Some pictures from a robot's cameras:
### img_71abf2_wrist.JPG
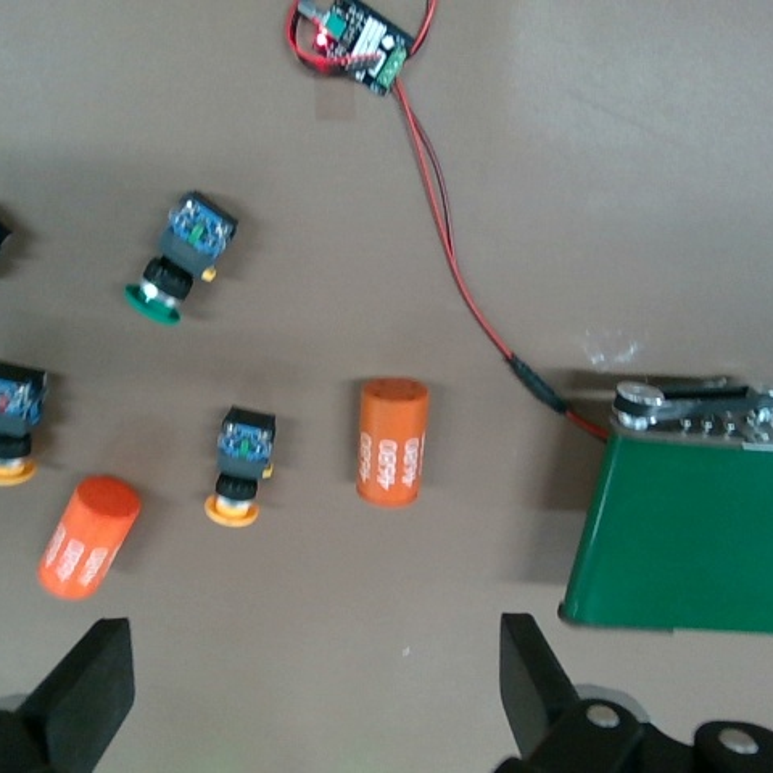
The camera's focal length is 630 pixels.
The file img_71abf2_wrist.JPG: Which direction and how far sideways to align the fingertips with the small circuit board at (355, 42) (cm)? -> 0.8cm to the right
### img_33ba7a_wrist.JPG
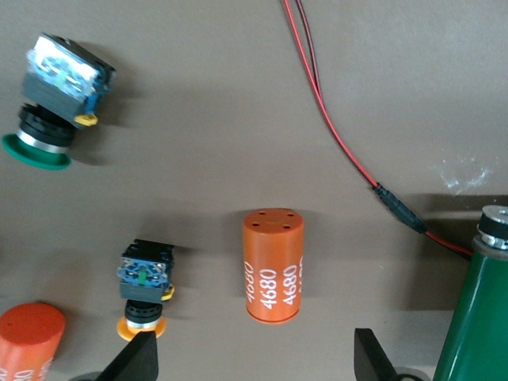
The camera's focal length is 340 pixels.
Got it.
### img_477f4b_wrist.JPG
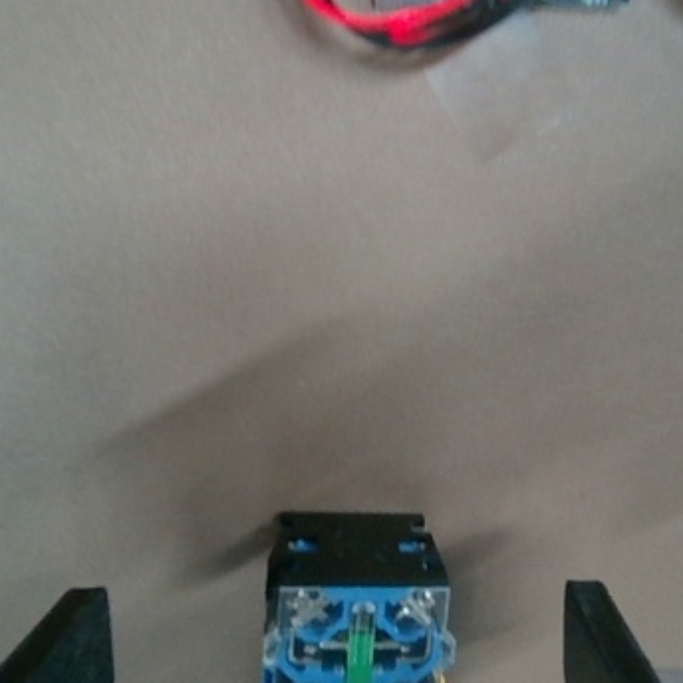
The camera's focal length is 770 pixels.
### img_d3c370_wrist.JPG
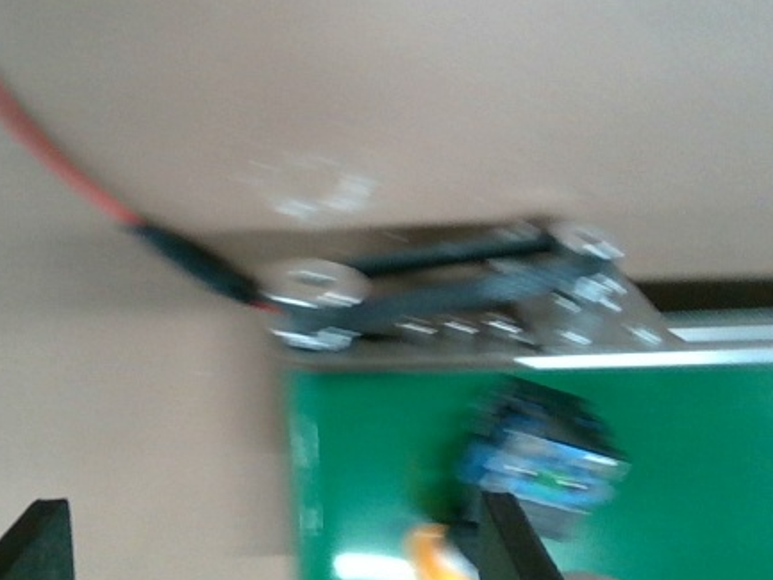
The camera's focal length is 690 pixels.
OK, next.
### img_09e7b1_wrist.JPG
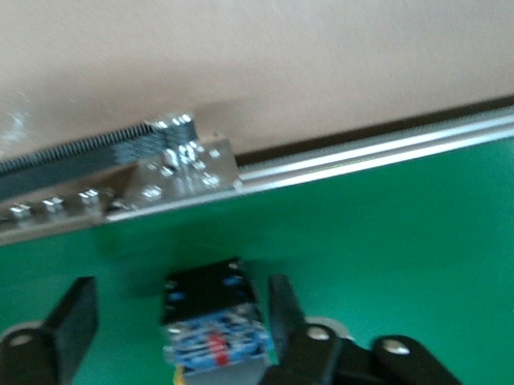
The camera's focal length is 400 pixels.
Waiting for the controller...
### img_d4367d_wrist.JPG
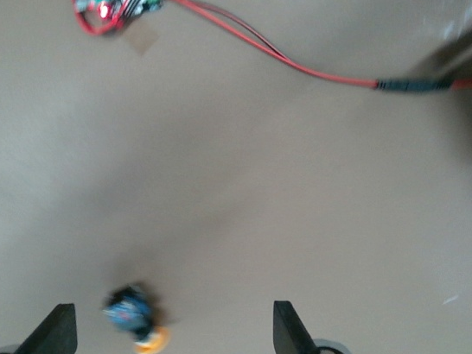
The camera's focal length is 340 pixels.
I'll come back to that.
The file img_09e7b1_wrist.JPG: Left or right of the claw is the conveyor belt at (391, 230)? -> right
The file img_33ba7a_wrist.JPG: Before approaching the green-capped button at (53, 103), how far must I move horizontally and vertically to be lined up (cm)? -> 12.8cm to the left, then 12.4cm up
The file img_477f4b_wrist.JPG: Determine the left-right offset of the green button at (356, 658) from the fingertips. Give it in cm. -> 0.4cm to the right
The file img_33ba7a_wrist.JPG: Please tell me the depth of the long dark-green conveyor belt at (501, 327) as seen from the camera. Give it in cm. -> around 23.7cm
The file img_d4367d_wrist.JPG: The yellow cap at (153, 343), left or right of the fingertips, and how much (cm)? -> 4.2cm to the left
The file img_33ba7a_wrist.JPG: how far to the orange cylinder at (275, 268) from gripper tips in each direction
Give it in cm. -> 0.8cm to the right, then 1.5cm up, then 7.5cm forward
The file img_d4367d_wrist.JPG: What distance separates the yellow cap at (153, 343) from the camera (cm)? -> around 38.5cm
